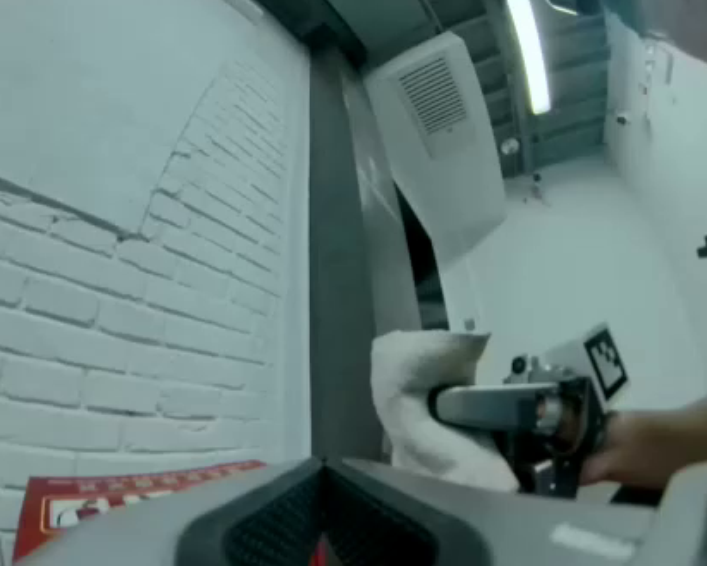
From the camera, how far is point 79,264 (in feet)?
0.929

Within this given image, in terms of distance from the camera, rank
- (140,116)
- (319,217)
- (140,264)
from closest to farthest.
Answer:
(140,264) → (140,116) → (319,217)

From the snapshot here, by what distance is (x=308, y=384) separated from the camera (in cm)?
60.7

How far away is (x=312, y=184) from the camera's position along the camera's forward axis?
948 mm

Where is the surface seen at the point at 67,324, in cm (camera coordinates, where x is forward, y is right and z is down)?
(24.1, -41.4, 4.1)

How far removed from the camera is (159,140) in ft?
1.600

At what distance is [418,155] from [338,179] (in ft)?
6.307

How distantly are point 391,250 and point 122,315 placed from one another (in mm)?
781

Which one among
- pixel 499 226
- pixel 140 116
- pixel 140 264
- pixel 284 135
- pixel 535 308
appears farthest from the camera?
pixel 499 226

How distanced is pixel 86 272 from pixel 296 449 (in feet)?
1.848

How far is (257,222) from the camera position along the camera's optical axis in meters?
0.706

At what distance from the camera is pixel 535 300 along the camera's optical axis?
2.828m

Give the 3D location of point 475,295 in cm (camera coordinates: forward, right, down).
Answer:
(318.0, 152.5, 11.7)

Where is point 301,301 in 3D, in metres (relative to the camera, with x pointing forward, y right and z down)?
(0.713, -0.143, 0.051)

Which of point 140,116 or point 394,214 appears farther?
point 394,214

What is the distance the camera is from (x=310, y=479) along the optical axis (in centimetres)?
8.1

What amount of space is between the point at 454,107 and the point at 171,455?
2.759 metres

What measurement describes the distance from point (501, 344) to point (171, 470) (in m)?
3.279

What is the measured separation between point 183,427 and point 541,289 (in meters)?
3.554

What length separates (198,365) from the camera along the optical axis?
41.3 centimetres

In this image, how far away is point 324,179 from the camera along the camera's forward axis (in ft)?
3.022

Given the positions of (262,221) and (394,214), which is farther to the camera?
(394,214)

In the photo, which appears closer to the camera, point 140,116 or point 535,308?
point 140,116
